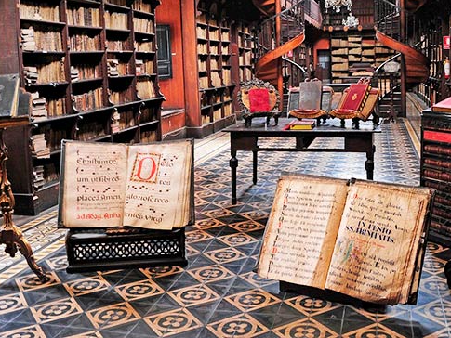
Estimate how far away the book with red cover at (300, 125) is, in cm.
517.2
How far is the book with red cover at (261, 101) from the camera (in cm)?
545.3
